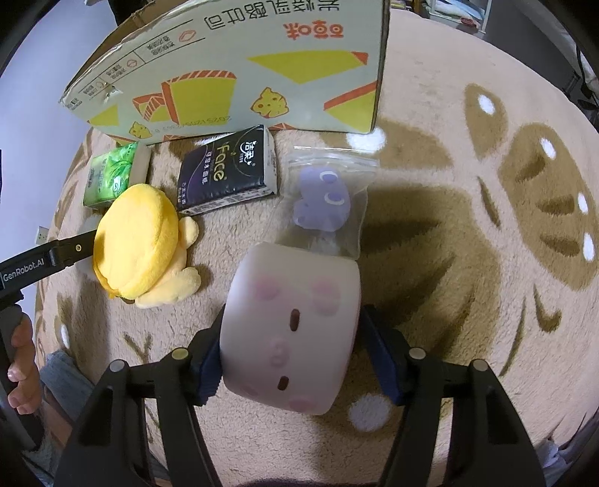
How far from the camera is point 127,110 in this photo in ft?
0.381

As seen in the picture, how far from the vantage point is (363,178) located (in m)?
0.131

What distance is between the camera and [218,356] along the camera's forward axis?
0.081 m

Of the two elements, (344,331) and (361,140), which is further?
(361,140)

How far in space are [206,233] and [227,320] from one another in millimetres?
82

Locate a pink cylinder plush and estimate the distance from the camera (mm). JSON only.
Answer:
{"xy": [292, 315], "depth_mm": 80}

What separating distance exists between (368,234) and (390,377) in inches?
3.10

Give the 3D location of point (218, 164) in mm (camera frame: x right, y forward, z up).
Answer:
(-48, 127, 50)

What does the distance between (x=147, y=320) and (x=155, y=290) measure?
0.059 meters

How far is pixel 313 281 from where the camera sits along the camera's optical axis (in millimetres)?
86

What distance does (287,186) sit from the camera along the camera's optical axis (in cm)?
14.0

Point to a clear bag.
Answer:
[326,199]

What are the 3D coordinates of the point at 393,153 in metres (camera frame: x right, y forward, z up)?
(0.061, 0.130, 0.061)

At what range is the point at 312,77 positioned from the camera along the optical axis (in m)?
0.096

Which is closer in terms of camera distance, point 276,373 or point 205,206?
point 276,373

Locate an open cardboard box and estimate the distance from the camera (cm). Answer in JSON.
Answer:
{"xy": [243, 56], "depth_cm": 8.2}

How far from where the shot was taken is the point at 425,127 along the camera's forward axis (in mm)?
128

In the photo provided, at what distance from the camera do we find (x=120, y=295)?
0.375ft

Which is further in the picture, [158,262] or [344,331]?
[158,262]

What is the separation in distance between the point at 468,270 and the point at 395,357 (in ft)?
0.263

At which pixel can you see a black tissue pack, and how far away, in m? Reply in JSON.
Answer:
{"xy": [228, 169], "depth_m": 0.124}
